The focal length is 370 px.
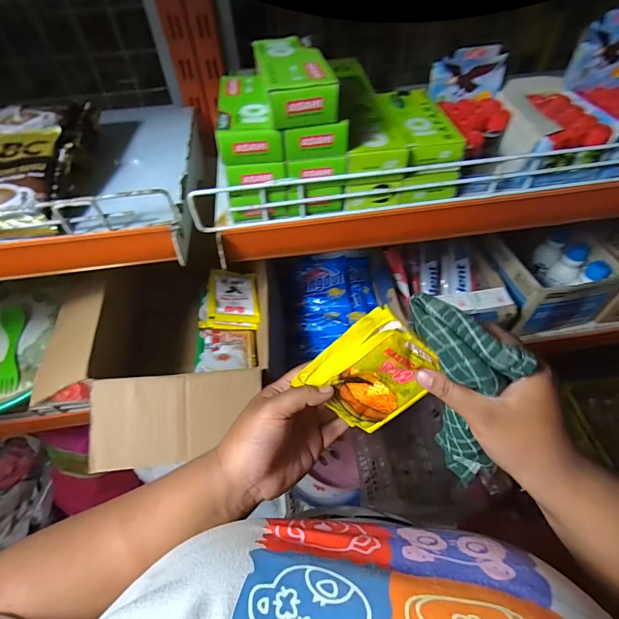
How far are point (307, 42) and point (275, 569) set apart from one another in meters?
0.42

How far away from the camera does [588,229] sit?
1.994ft

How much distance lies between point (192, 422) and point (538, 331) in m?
0.58

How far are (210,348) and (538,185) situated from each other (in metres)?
0.48

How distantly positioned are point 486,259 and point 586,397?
1181 mm

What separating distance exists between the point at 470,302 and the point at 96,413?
1.685 feet

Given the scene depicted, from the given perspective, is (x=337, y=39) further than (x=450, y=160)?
Yes

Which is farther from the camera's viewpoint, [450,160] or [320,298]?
[320,298]

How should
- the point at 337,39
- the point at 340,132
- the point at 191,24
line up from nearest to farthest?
the point at 340,132, the point at 191,24, the point at 337,39

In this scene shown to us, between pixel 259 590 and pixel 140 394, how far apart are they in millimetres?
302

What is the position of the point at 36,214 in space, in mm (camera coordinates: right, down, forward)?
(-260, -91, 352)

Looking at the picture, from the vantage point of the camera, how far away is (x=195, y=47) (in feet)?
1.70

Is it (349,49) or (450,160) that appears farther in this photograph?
(349,49)

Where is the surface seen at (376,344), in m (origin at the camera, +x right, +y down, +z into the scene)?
(0.053, 0.027, 0.289)

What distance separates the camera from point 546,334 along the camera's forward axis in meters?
0.65

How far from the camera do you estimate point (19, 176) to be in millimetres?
364

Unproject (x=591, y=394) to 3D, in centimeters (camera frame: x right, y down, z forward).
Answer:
(108.1, 32.7, 141.9)

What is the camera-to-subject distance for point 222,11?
49.5 cm

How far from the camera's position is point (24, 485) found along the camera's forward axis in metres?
1.10

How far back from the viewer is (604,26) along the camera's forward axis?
376 millimetres

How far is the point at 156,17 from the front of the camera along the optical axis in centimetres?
50.0

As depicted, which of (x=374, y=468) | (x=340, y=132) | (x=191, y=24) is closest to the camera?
(x=340, y=132)

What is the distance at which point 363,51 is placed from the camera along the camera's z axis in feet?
1.90
